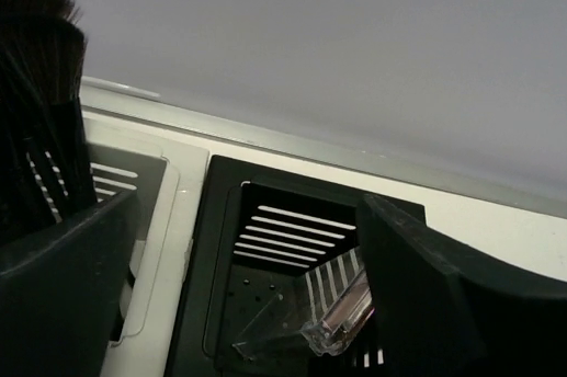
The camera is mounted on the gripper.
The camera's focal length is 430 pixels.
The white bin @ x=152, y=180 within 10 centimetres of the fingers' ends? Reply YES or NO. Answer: YES
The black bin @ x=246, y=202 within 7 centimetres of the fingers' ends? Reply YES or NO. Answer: YES
